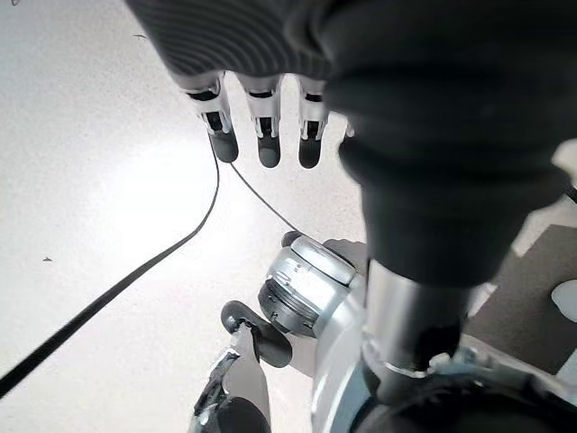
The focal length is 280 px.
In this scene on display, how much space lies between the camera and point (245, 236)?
0.655 metres

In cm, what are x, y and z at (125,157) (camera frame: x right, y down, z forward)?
(-36.6, -18.8, 65.0)

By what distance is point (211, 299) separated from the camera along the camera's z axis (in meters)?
0.656

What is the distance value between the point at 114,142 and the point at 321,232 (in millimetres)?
523

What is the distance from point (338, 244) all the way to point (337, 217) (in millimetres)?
67

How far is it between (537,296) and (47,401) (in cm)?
119.7

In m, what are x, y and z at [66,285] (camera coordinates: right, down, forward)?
(-0.511, 0.110, 0.662)

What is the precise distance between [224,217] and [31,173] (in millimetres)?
468

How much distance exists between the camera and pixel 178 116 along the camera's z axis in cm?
64.2

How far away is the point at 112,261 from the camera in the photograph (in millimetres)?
656

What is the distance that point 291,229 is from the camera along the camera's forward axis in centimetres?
65.7

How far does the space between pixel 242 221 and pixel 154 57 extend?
1.384 ft

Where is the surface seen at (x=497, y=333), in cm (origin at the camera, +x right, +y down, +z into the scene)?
(50.2, 22.3, 66.2)

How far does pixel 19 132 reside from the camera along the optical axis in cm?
66.6

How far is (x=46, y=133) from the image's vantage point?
66.2 centimetres

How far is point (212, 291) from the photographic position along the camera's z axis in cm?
65.6

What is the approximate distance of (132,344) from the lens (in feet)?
2.183

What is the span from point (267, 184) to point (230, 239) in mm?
160
